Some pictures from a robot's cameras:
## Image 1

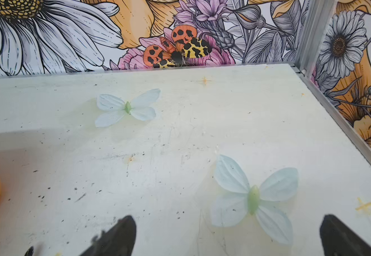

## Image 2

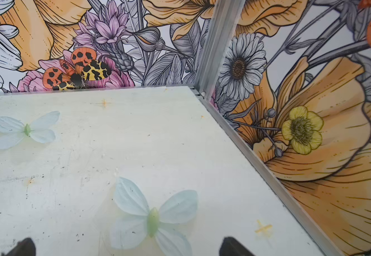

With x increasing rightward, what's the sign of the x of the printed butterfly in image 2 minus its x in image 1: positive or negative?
negative
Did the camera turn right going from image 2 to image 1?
no
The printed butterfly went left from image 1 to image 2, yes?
yes
